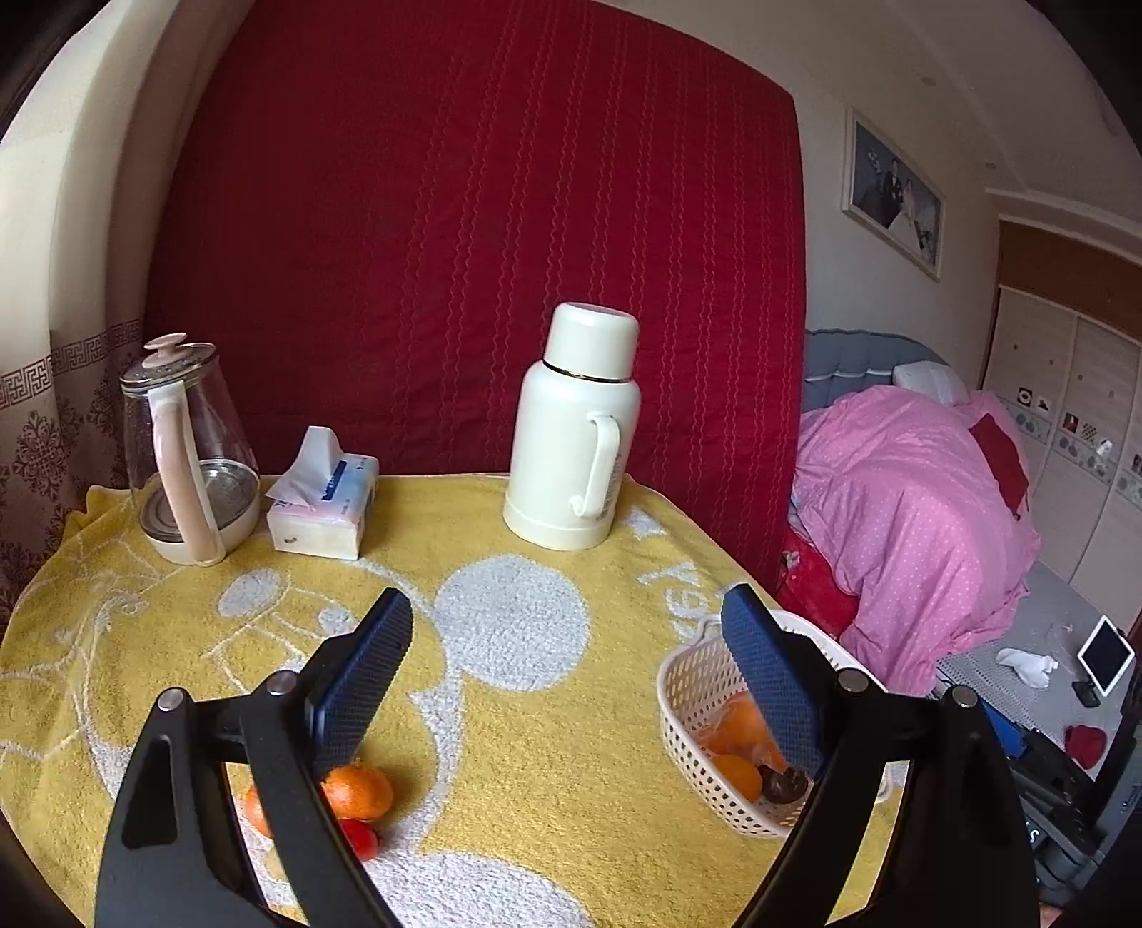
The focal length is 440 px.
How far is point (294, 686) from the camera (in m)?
0.068
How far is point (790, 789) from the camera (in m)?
0.207
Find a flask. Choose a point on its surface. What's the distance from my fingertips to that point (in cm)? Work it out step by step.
Where the fingertips would meet: at (565, 585), depth ≈ 13.1 cm
Flask: at (571, 428), depth ≈ 40.6 cm
Forward = object depth - fingertip depth = 40.6 - 13.1 = 27.5 cm
Right of the fingertips ≈ 0.5 cm
Down from the fingertips ≈ -7.4 cm
Distance = √(forward² + right² + down²) = √(27.5² + 0.5² + (-7.4)²) = 28.5 cm
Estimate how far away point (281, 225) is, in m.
0.673
